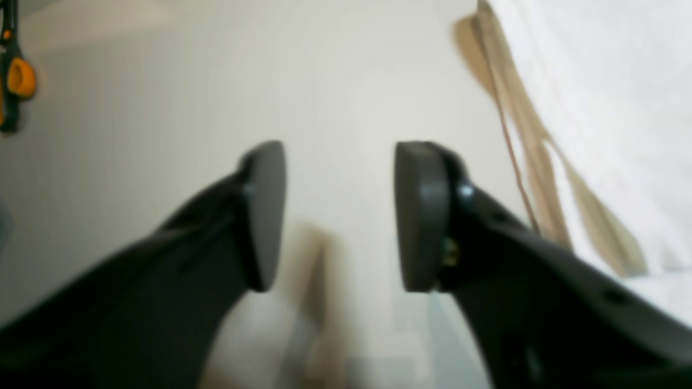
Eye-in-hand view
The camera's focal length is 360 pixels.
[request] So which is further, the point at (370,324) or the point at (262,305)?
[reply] the point at (262,305)
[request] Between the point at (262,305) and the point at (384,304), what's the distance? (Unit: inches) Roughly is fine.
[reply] around 3 in
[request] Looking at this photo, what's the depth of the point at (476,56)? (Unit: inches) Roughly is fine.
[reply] around 7 in
